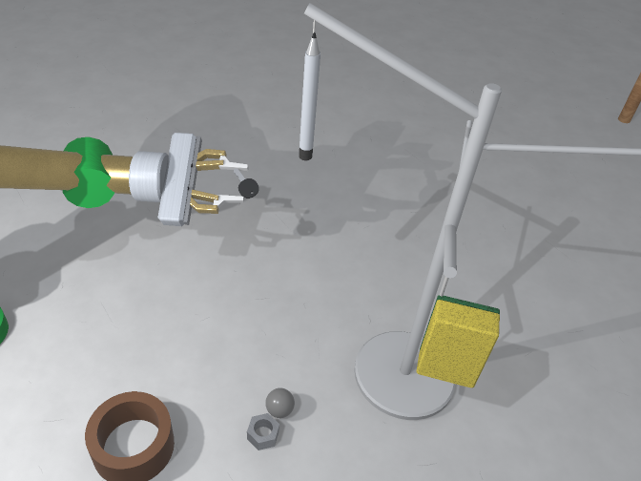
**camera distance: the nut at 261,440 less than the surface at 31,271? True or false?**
true

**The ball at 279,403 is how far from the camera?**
78.9 centimeters

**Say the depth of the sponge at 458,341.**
60.5 centimeters

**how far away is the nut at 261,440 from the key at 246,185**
33.9 centimeters

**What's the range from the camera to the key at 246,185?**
81.6 centimeters

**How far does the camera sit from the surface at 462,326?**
59.1 centimeters

